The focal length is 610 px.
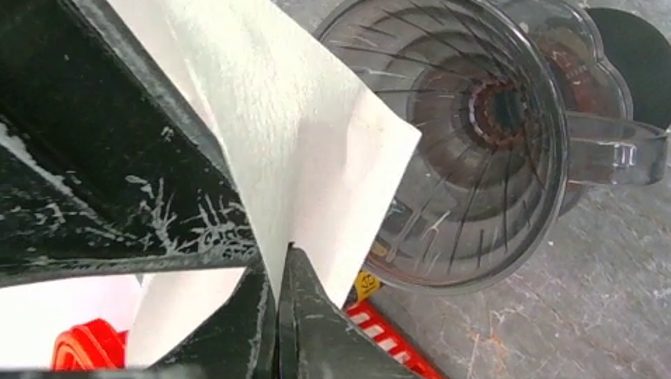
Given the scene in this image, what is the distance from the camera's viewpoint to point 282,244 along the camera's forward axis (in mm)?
130

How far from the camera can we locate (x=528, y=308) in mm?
420

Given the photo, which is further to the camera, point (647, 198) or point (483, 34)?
point (647, 198)

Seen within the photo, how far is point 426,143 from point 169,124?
0.538 ft

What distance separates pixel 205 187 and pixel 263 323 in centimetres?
3.4

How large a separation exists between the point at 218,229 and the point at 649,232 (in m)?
0.315

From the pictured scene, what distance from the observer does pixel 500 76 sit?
24.5cm

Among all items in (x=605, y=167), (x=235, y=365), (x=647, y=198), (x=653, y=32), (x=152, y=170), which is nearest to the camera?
(x=235, y=365)

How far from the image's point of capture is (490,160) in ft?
0.819

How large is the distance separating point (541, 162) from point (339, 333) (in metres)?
0.118

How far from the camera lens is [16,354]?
62.8 centimetres

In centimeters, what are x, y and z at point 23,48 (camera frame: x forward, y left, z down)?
(8.4, 4.5, -2.0)

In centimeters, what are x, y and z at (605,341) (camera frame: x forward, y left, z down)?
(39.3, -16.8, 9.5)

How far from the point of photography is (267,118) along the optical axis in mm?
129

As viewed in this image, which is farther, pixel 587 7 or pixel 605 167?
pixel 587 7

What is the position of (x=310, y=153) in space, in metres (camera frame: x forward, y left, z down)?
(0.145, 0.006, -0.009)

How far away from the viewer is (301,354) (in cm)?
8.1

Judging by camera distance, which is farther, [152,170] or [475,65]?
[475,65]

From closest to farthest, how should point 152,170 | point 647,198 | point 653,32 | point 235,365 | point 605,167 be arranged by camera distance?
point 235,365 → point 152,170 → point 605,167 → point 653,32 → point 647,198

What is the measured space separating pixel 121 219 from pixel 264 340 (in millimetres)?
40

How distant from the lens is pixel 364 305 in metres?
0.495

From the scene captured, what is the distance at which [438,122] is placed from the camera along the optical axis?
25.7cm

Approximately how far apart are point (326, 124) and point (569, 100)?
0.379 ft
